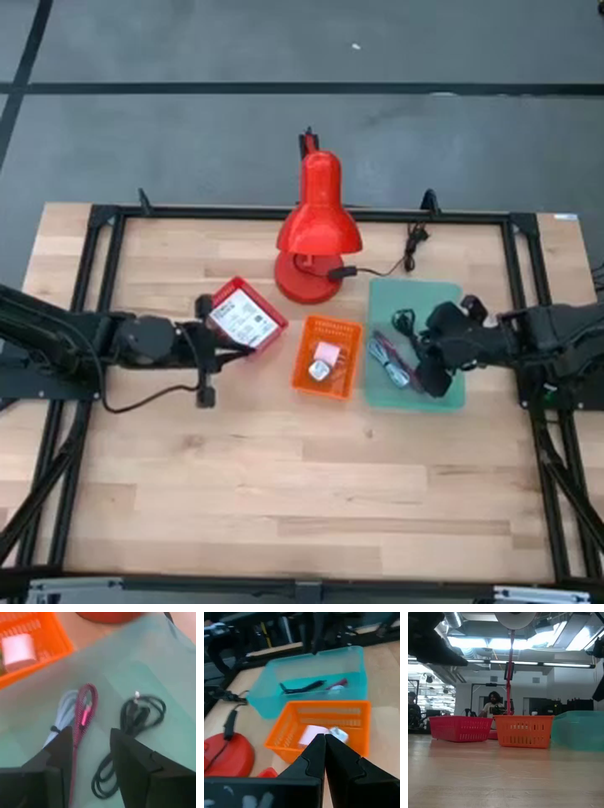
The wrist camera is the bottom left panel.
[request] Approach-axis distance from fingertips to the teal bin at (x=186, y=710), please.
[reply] 121 mm
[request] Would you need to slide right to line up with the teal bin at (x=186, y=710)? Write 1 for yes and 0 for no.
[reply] 1
